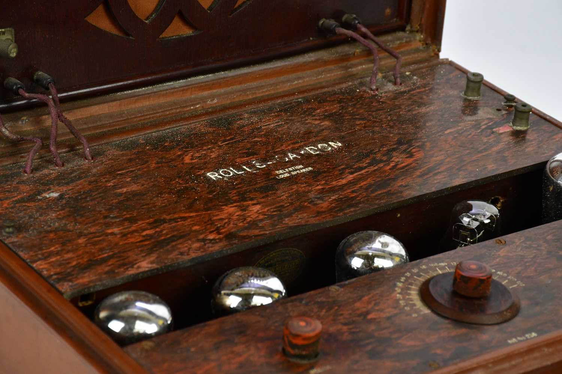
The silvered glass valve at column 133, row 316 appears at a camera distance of 777 mm.
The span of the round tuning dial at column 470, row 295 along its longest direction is 62 mm.
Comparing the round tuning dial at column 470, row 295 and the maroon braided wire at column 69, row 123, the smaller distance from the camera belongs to the round tuning dial.
